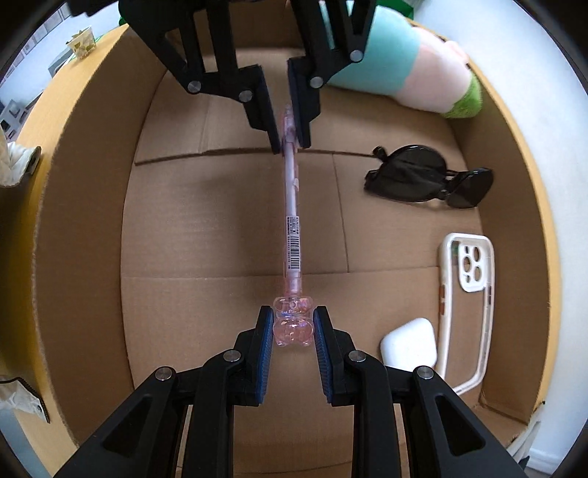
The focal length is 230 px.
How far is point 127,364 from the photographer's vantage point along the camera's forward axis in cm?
13.1

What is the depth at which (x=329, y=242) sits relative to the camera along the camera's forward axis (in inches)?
6.44

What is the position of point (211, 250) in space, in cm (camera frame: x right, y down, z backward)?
(-5.6, -0.2, -15.3)

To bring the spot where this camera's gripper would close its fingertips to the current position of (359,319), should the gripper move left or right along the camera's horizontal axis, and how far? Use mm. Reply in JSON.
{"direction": "right", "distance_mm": 50}

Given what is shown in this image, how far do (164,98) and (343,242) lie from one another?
23.0cm

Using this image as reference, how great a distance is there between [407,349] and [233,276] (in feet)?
0.466

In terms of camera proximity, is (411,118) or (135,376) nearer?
(135,376)

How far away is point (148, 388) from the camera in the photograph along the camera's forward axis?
0.052 m

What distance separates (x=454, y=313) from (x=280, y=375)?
16.6cm

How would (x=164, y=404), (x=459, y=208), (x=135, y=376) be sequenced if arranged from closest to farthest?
(x=164, y=404), (x=135, y=376), (x=459, y=208)

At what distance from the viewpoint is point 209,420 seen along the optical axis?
4.5cm

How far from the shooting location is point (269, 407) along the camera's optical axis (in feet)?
0.464

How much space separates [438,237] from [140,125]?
0.301 meters

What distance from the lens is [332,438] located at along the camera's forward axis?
5.58 inches

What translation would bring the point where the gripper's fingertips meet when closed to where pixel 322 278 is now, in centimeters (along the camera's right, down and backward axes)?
(2.2, -1.9, -3.0)

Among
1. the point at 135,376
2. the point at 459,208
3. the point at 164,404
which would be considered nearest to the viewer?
the point at 164,404

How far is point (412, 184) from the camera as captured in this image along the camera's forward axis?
156 millimetres

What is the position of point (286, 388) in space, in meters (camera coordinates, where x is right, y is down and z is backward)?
(-0.003, 0.098, -0.145)

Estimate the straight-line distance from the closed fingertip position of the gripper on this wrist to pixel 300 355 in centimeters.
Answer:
4.1

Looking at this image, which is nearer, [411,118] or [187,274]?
[187,274]

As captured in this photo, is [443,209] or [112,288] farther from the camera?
[443,209]

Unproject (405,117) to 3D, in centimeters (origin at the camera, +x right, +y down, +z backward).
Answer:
(12.6, -15.1, -19.3)

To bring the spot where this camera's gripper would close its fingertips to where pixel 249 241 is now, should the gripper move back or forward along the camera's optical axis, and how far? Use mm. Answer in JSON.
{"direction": "forward", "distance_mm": 28}

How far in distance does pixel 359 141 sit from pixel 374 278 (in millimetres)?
121

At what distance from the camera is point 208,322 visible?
146 millimetres

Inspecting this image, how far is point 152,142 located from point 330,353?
212mm

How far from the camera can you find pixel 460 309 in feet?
0.555
